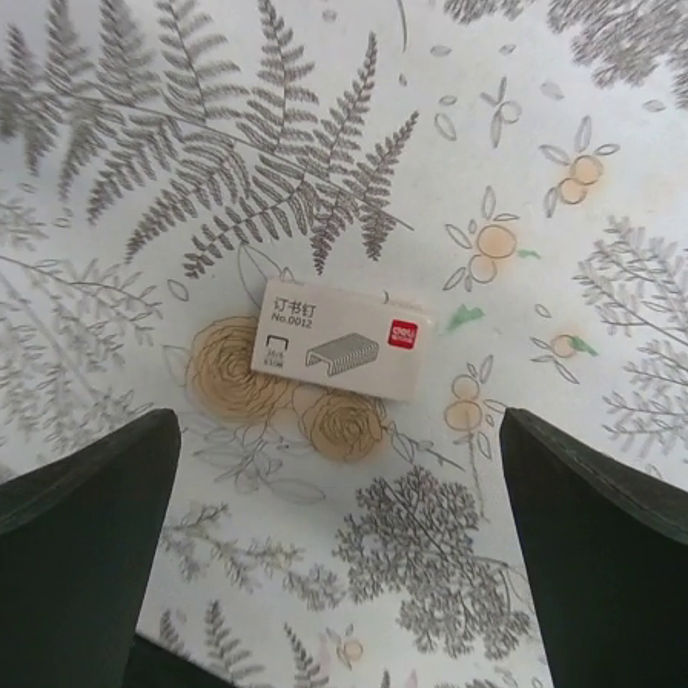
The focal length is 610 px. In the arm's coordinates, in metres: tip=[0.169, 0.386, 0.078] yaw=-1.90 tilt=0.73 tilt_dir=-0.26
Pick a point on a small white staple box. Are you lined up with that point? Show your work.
Small white staple box: at (324, 337)
Going straight down, the gripper lands at: (350, 384)
Offset right in the picture ≈ -0.008 m
Offset up in the picture ≈ 0.015 m
Picture right, in the arm's axes = (cos(yaw), sin(yaw)) = (cos(-1.90), sin(-1.90)) = (-0.323, -0.946)
Picture up, in the arm's axes = (-sin(yaw), cos(yaw)) = (0.946, -0.323)
Move = offset right × picture right + offset up × picture up = -0.008 × (-0.323, -0.946) + 0.015 × (0.946, -0.323) = (0.017, 0.003) m
New position = tip + move = (0.169, 0.386) + (0.017, 0.003) = (0.186, 0.389) m
Length of the move = √(0.017² + 0.003²) = 0.017 m
Lined up (within 0.02 m)? 0.017 < 0.02, so yes
